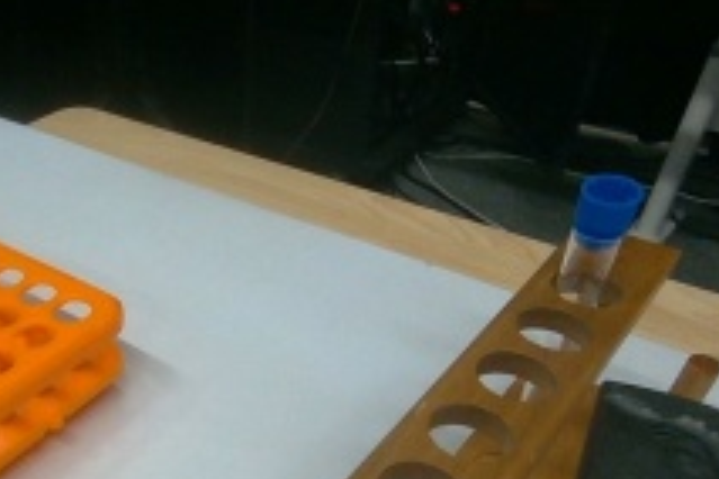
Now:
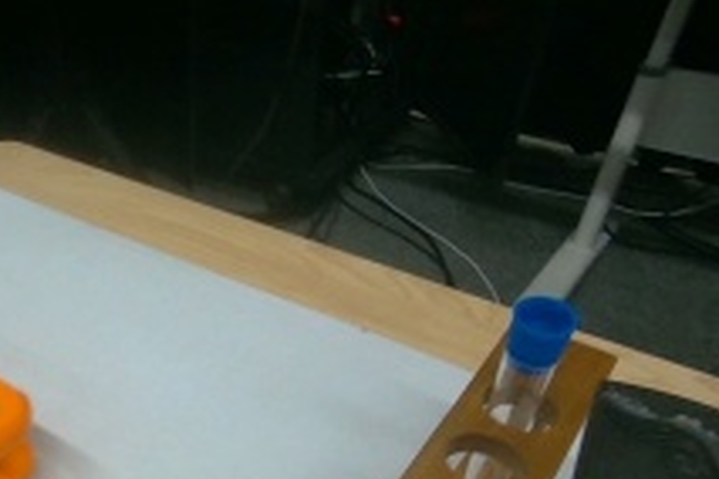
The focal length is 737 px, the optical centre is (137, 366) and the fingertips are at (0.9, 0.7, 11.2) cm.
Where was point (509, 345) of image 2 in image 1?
[575, 226]
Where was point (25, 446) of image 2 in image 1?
[115, 349]
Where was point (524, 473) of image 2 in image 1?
[587, 342]
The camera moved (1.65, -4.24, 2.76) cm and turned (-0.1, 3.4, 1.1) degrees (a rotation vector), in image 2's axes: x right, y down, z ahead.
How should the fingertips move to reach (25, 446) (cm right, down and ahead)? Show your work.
In image 1: (115, 349)
Lens distortion: small
Without the rotation = (115, 349) rotated by (0.1, -3.4, -1.1) degrees = (71, 348)
Disparity in y = 348 − 446 = -98 px
Pixels from centre = 348 − 366 = -18 px
Depth = (focal length × move down − pixels from centre × move ahead) ÷ disparity = (737 × (-4.24) − (-18) × 2.76) ÷ (-98) = (-3124.88 − (-49.68)) ÷ (-98) = -3075.2 ÷ (-98) = 31.4 cm
Right of the camera = (x − centre x) × depth ÷ focal length = (25 − 137) × 31.4 ÷ 737 = -4.8 cm
Down from the camera = (y − centre y) × depth ÷ focal length = (446 − 366) × 31.4 ÷ 737 = 3.4 cm
Offset = (right, down, depth) − fingertips = (-4.8, 3.4, 31.4) − (0.9, 0.7, 11.2) = (-5.7, 2.7, 20.2) cm
Between the fingers? no
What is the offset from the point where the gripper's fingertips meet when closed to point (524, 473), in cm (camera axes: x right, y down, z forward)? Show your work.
In image 1: (587, 342)
Lens distortion: small
Without the rotation = (587, 342) rotated by (0.1, -3.4, -1.1) degrees = (528, 334)
Disparity in y = 334 − 473 = -139 px
Pixels from centre = 334 − 366 = -32 px
Depth = (focal length × move down − pixels from centre × move ahead) ÷ disparity = (737 × (-4.24) − (-32) × 2.76) ÷ (-139) = (-3124.88 − (-88.32)) ÷ (-139) = -3036.56 ÷ (-139) = 21.8 cm
Right of the camera ≈ 11.6 cm
Down from the camera ≈ 3.2 cm
Offset = (right, down, depth) − fingertips = (11.6, 3.2, 21.8) − (0.9, 0.7, 11.2) = (10.7, 2.5, 10.6) cm
Between the fingers? no
